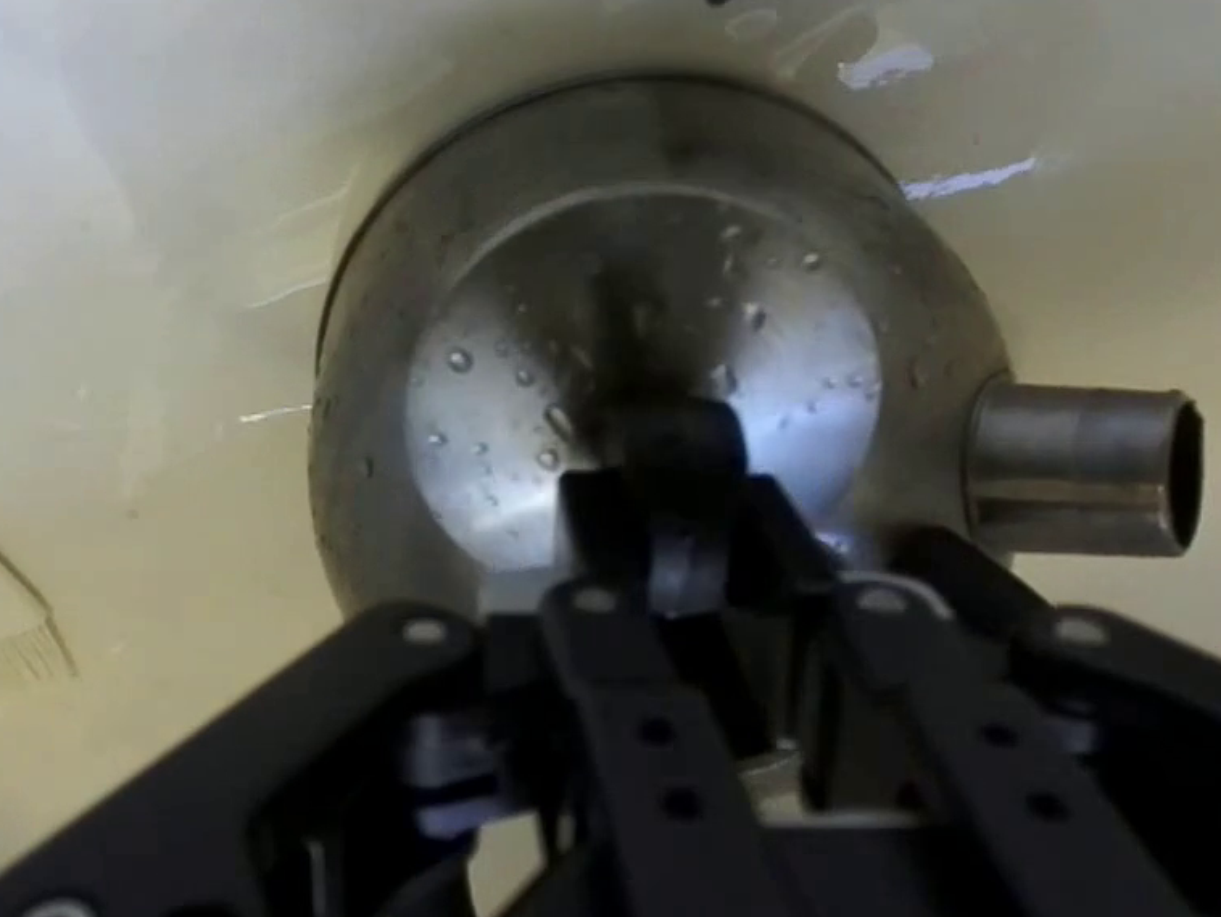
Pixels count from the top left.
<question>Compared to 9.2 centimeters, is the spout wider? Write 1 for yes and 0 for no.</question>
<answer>0</answer>
